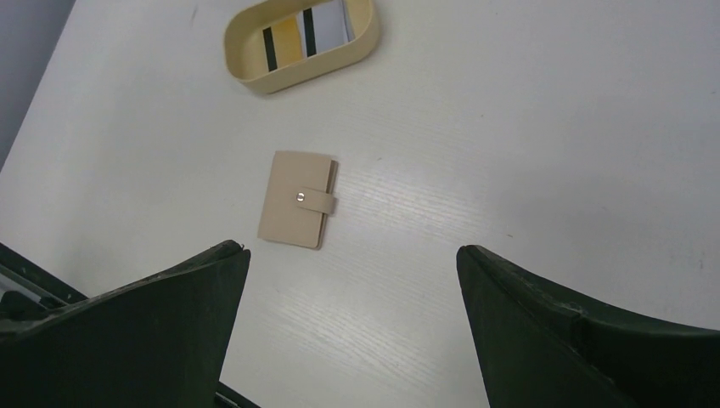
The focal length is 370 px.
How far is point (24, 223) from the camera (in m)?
0.566
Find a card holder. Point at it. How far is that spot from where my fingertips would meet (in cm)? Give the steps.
Where the fingertips would meet: pixel (350, 247), depth ≈ 14.9 cm
Card holder: pixel (298, 206), depth ≈ 41.1 cm
Ahead = object depth - fingertip depth = 41.1 - 14.9 = 26.2 cm
Right of the fingertips ≈ -6.3 cm
Down from the fingertips ≈ -1.4 cm
Straight-line distance = √(ahead² + right² + down²) = √(26.2² + (-6.3)² + (-1.4)²) = 27.0 cm
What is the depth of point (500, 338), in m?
0.105
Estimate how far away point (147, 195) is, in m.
0.501
